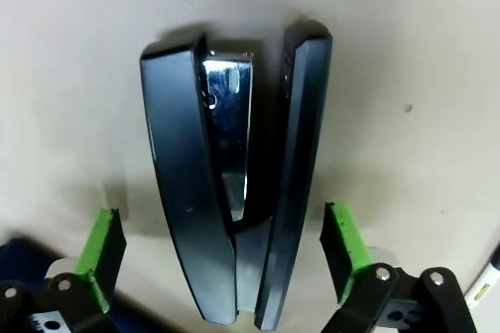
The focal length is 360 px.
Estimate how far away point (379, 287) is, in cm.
8.6
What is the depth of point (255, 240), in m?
0.121
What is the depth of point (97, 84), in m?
0.130
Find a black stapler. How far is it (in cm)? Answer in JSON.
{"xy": [233, 188], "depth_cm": 11.8}
